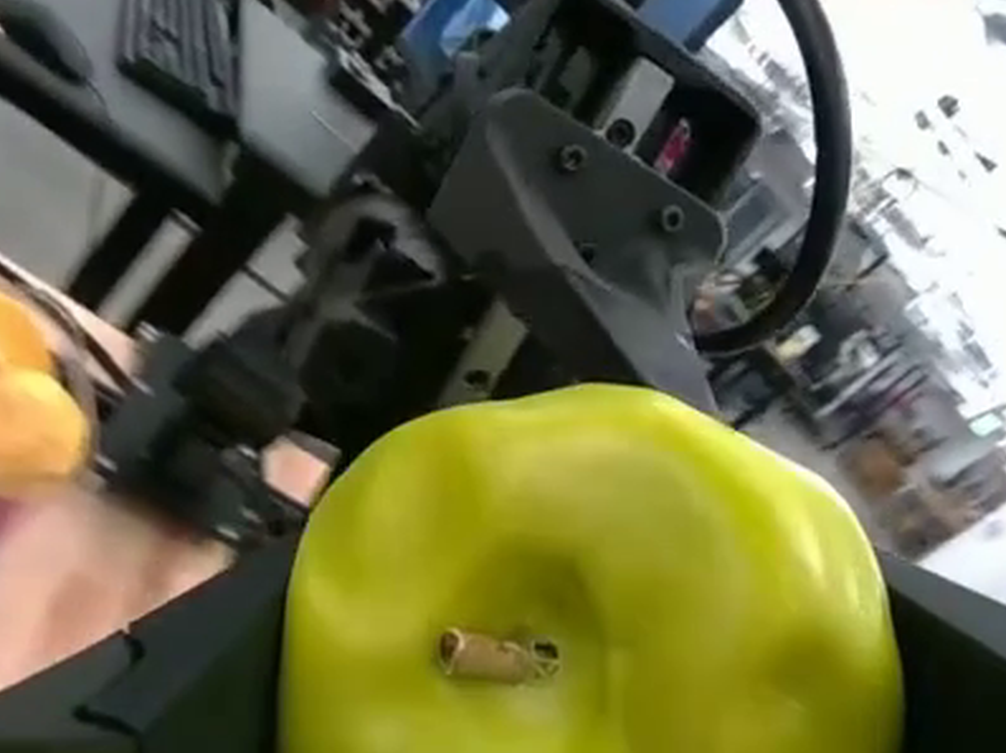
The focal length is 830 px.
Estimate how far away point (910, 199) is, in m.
5.245
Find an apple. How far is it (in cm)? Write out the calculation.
Position in the image: (589, 688)
Edge pixels: (287, 631), (890, 631)
Apparent size = 890 − 287 = 603 px
Real size ≈ 6.0 cm
Depth = focal length × real size ÷ apparent size = 830 × 6.0 ÷ 603 = 8.3 cm
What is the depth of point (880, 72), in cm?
511.9
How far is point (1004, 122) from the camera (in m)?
4.561
